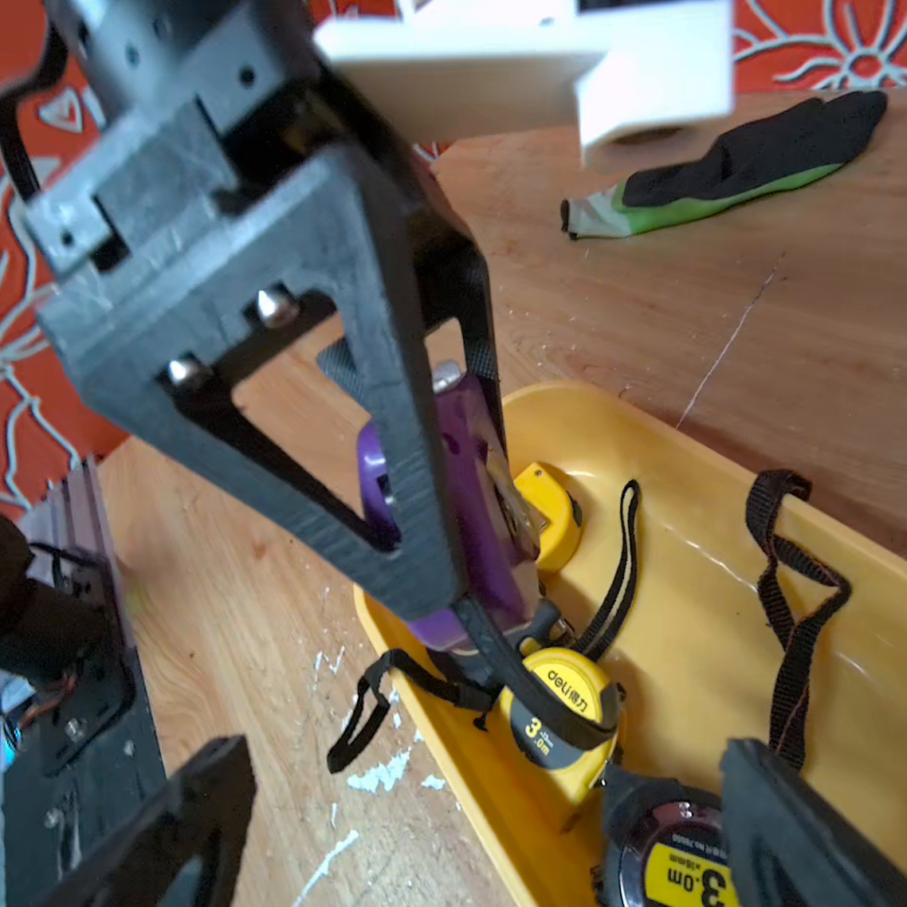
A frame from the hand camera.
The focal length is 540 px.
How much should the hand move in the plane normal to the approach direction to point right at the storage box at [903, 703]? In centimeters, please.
15.9 centimeters right and 8.4 centimeters down
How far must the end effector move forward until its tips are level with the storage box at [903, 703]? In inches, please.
3.5 inches
